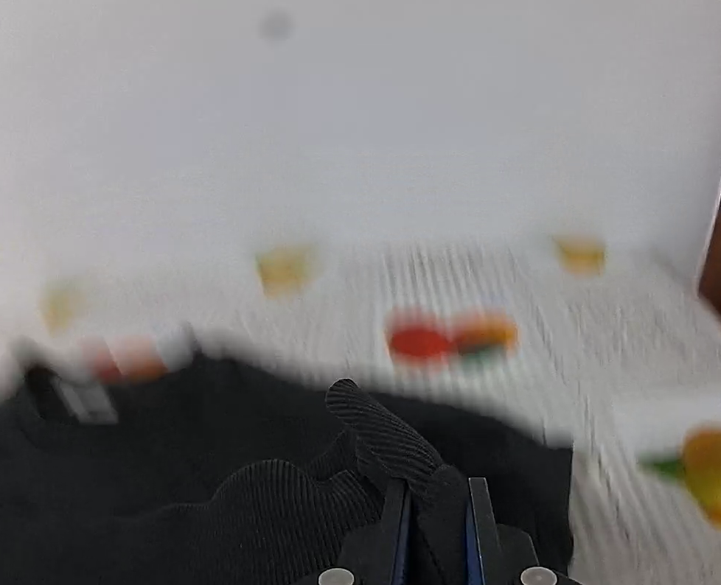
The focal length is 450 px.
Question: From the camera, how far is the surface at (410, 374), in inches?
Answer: About 10.1 in

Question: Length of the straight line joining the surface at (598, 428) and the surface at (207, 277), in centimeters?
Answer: About 33.0 cm

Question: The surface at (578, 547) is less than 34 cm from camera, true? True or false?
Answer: True

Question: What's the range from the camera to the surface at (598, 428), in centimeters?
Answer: About 20.5 cm

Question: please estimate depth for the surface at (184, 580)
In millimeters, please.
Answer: About 150 mm

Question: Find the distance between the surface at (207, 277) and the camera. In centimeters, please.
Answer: About 39.0 cm

